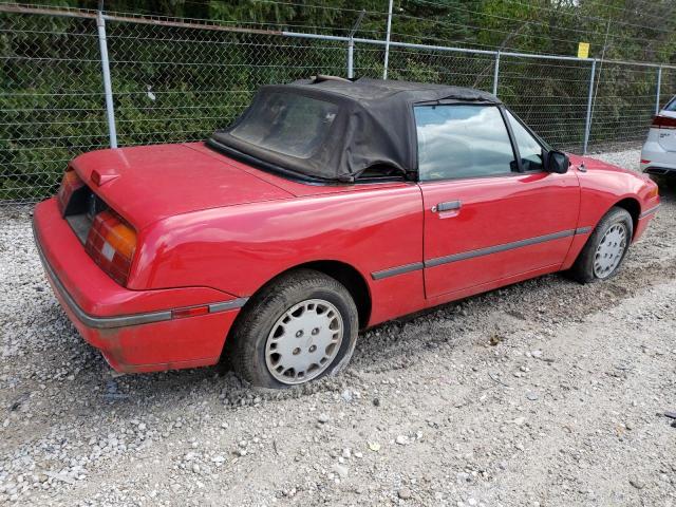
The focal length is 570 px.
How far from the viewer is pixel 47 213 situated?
3492 mm

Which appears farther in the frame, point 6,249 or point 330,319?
point 6,249

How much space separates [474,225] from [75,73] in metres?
5.08

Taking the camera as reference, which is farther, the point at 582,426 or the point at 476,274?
the point at 476,274

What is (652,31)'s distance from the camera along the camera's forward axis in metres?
14.0

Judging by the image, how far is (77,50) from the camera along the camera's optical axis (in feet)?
20.9

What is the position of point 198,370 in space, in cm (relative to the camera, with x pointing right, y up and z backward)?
(-80, -67, -328)

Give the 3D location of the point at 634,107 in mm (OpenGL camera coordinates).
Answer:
(6854, 3384, -13234)

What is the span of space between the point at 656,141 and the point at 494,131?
5.31m

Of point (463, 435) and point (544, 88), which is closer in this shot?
point (463, 435)

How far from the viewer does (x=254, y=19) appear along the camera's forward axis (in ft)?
23.6

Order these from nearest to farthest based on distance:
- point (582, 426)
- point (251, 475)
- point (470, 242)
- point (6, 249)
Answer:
1. point (251, 475)
2. point (582, 426)
3. point (470, 242)
4. point (6, 249)

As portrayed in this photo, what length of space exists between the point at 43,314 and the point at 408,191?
2531 mm

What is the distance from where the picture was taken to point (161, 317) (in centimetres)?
253

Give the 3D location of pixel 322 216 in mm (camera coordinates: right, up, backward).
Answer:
(-78, 190, -2906)

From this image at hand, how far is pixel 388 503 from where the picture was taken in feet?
7.89

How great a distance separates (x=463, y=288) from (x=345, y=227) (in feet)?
3.76

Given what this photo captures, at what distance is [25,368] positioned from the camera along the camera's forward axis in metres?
3.21

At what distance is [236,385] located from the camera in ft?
10.3

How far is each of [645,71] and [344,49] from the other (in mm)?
8803

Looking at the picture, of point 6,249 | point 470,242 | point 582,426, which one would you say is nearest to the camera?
point 582,426

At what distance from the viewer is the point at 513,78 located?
10594 millimetres

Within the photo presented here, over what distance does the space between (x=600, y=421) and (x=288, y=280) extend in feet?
5.90
